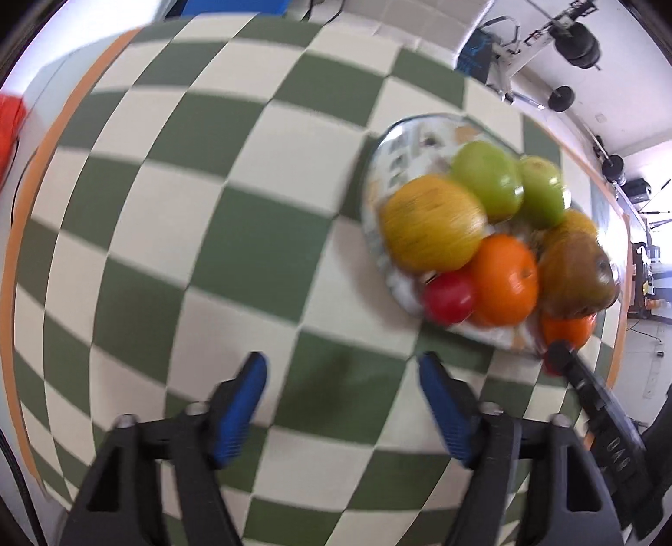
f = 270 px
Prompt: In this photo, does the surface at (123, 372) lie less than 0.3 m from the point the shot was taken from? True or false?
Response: true

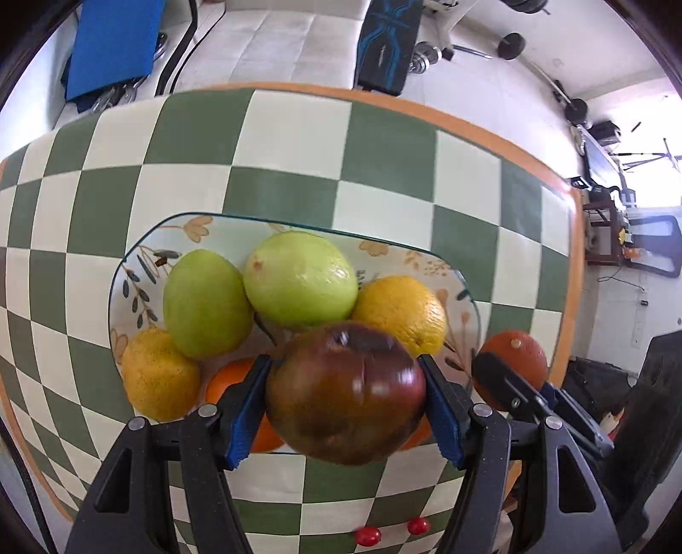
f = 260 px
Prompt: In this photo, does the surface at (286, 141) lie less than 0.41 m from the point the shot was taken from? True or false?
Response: true

